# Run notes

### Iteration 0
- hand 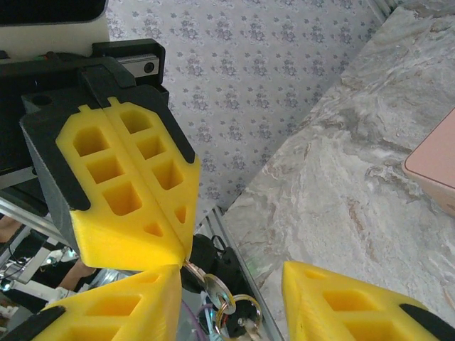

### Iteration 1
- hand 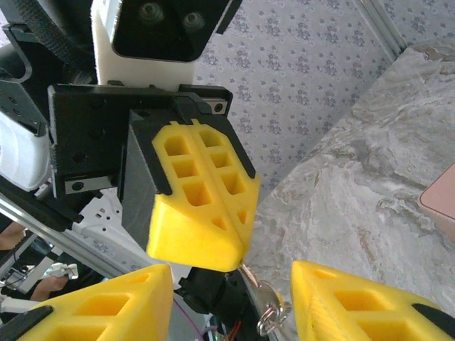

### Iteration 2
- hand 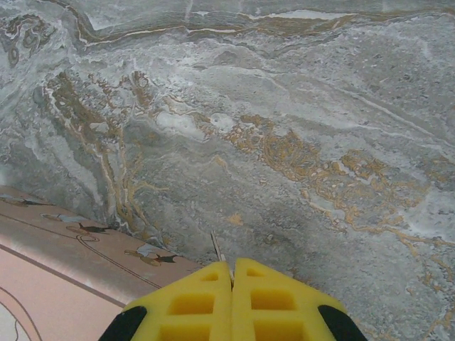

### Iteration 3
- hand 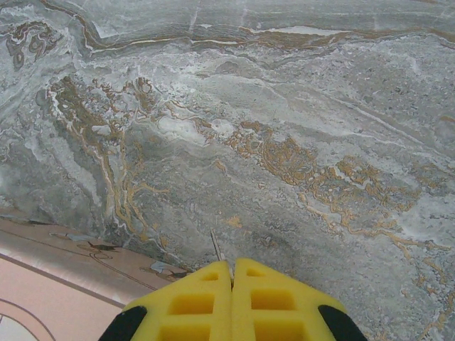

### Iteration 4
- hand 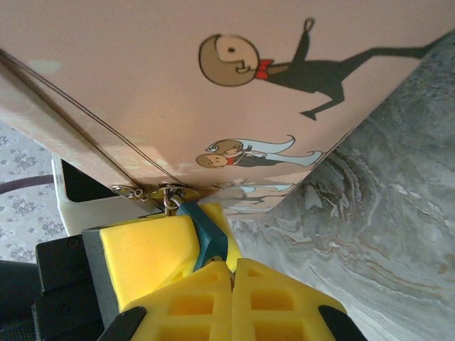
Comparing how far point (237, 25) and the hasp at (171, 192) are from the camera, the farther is the hasp at (171, 192).
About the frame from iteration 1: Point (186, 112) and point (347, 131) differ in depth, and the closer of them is point (186, 112).
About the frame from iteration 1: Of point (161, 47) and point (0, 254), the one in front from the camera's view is point (161, 47).
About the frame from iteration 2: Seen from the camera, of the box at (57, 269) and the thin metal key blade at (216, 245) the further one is the thin metal key blade.
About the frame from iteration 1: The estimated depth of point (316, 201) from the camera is 58.9 centimetres.
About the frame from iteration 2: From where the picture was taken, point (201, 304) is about 7.3 centimetres away.
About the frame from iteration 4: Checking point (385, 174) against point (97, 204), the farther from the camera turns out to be point (97, 204).
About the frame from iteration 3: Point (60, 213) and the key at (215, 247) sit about 11.7 centimetres from each other.
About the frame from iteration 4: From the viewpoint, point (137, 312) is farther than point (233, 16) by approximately 2.2 centimetres.
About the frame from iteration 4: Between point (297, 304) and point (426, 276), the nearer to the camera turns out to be point (297, 304).
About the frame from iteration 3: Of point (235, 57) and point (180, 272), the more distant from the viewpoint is point (235, 57).
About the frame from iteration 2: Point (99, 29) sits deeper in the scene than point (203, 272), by 14.0 centimetres.
